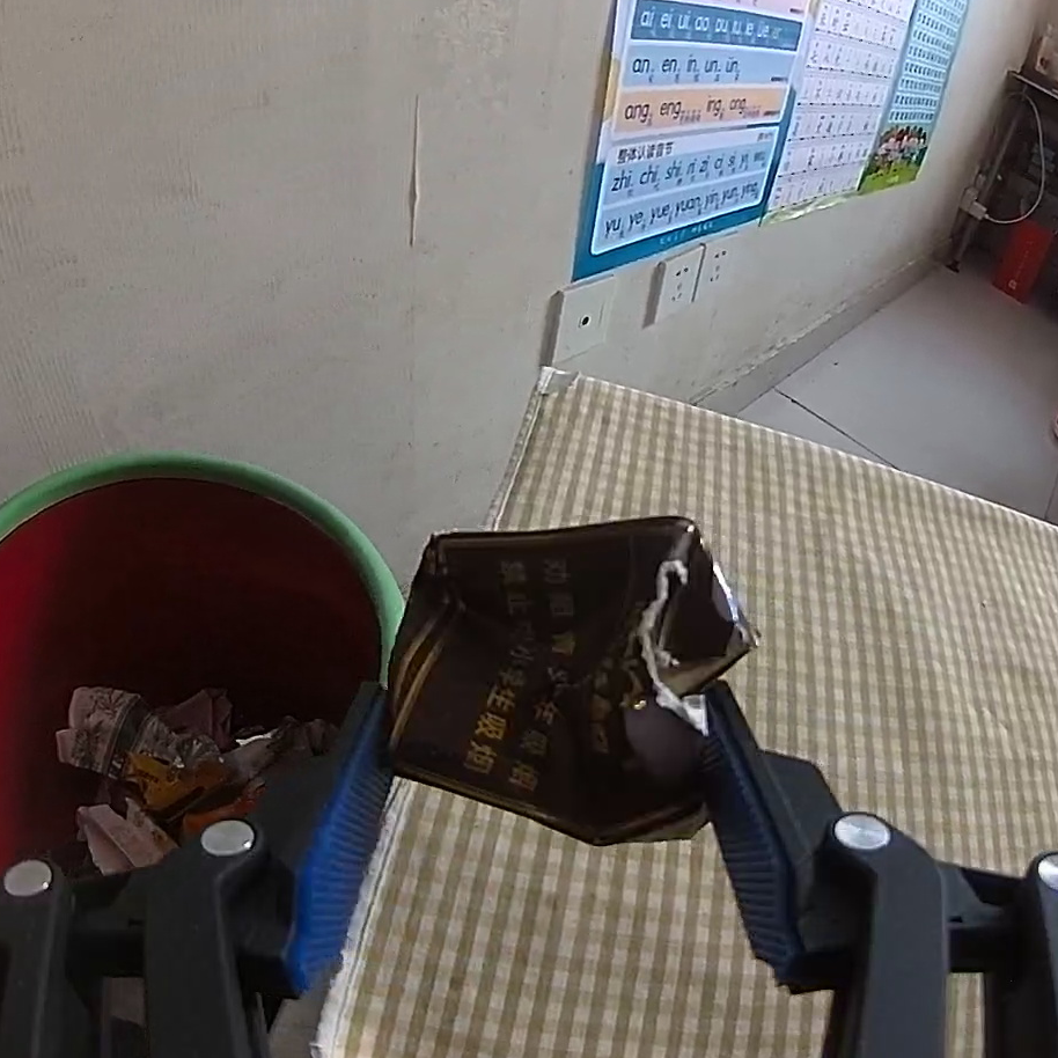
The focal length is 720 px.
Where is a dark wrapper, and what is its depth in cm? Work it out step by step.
Location: (555, 662)
Opposite edges: (526, 815), (608, 523)
Span in pixels = sqrt((608 - 526)**2 + (815 - 523)**2) = 303 px
True span ~ 4.7 cm
Depth = focal length * true span / span in pixels = 720 * 4.7 / 303 = 11.2 cm
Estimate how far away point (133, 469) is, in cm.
31.7
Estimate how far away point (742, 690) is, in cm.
31.1
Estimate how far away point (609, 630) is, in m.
0.106
